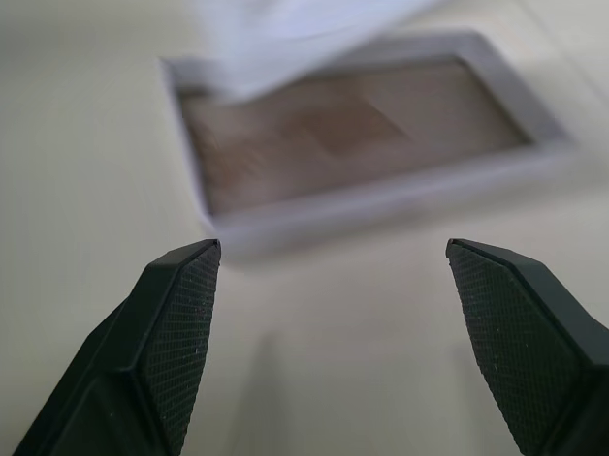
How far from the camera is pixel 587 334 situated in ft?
0.197

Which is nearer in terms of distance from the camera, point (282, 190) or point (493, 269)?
point (493, 269)

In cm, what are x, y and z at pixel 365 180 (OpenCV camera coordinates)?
(2.8, -2.2, 17.9)

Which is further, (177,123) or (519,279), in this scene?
(177,123)

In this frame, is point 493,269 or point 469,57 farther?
point 469,57

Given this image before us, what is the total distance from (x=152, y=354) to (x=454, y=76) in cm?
23.3

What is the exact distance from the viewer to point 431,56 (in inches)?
9.25

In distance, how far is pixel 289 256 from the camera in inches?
5.90

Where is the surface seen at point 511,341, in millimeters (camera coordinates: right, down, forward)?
(40, 22, 73)

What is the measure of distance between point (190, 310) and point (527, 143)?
0.669ft

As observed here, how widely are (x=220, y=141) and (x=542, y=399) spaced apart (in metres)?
0.156

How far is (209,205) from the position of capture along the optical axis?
160mm

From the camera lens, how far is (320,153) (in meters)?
0.184

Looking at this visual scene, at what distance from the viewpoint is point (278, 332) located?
0.126 metres

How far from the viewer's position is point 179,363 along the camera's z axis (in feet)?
0.230

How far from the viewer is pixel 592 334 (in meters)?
0.060

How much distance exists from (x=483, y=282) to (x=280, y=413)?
0.068 m

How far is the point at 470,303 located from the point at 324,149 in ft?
0.375

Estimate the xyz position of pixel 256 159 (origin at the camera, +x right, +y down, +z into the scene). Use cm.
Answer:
(-2.2, -3.2, 17.7)

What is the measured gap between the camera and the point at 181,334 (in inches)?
2.82

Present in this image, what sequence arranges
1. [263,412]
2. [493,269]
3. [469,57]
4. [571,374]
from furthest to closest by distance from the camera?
[469,57] > [263,412] > [493,269] > [571,374]

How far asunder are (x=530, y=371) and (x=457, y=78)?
204 millimetres

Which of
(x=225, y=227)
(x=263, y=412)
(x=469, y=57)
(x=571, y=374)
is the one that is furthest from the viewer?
(x=469, y=57)
